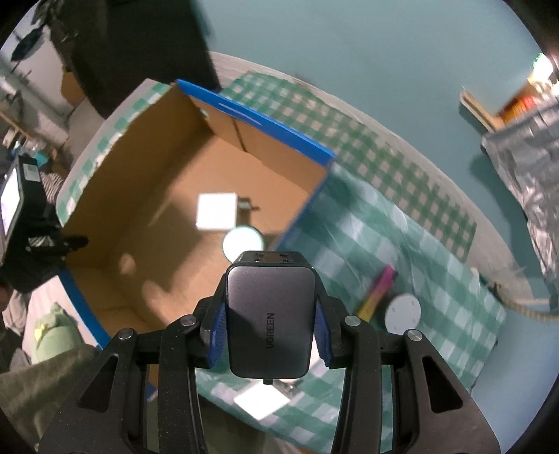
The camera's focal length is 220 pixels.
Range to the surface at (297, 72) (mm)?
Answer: 646 millimetres
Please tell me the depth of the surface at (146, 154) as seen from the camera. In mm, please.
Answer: 255 millimetres
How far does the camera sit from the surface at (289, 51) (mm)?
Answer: 570 millimetres
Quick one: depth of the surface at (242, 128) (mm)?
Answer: 237 millimetres
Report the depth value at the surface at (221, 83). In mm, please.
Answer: 984 millimetres
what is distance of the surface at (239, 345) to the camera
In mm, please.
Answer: 94 millimetres
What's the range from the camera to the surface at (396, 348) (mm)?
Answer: 63 millimetres
